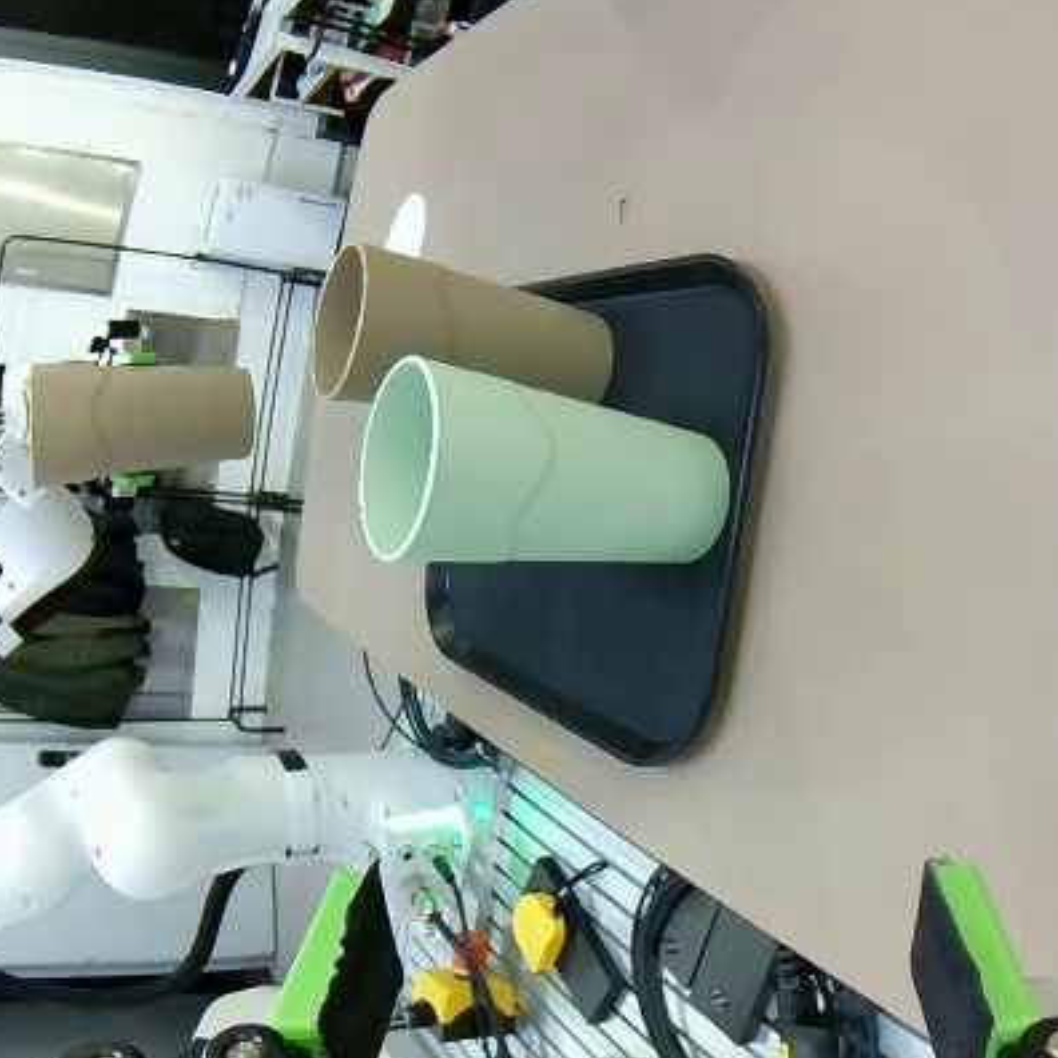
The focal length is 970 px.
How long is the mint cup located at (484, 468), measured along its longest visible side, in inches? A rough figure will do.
Approximately 7 inches
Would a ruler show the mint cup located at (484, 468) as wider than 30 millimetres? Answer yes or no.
Yes
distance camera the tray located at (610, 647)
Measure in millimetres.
Approximately 545 millimetres
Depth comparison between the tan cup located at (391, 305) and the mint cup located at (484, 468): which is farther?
The tan cup
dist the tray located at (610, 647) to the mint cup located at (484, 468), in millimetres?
Approximately 191 millimetres
